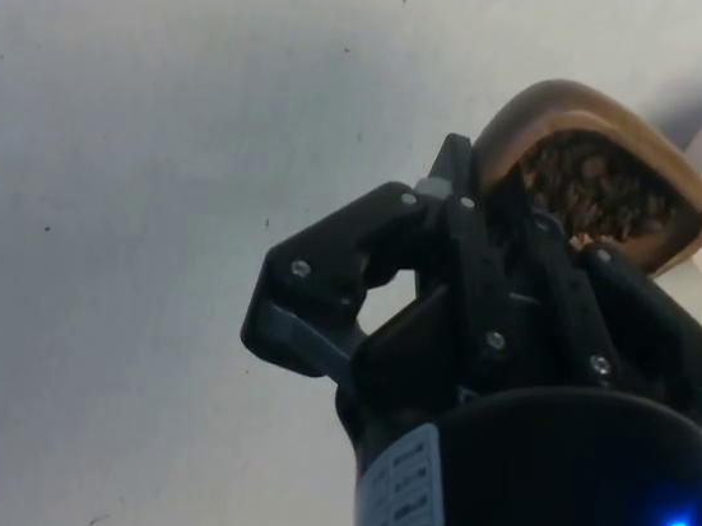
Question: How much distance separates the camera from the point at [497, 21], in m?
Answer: 0.403 m

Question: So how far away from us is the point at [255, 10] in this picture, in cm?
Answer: 38.4 cm

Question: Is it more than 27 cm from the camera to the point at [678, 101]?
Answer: Yes

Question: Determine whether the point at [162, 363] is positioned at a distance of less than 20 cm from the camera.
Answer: No

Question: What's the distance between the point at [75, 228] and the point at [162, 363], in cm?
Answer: 10.0 cm

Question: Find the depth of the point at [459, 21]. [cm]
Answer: 40.0 cm

